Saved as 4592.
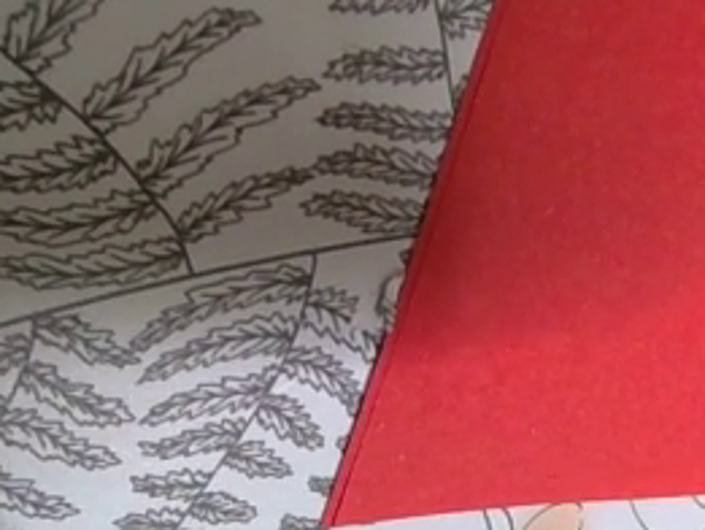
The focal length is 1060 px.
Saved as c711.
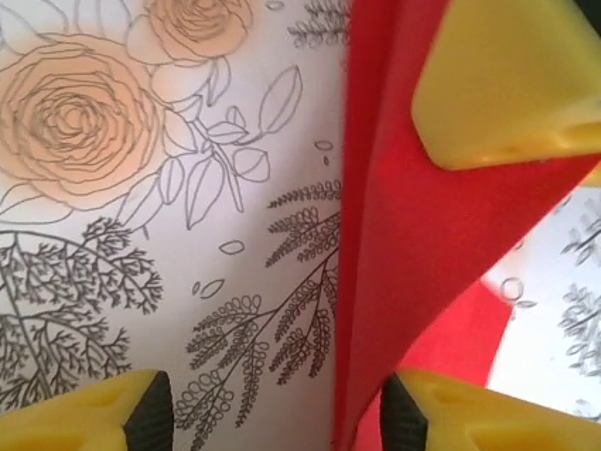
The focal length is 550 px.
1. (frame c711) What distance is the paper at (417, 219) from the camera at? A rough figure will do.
11 cm
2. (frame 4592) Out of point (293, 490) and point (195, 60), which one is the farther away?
point (293, 490)
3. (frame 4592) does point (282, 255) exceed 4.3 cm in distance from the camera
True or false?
true
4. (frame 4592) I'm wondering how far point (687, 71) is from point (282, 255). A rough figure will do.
4 cm
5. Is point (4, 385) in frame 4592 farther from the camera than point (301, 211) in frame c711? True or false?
false
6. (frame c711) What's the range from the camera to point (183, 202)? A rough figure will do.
12 cm
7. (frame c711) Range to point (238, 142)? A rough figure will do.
13 cm
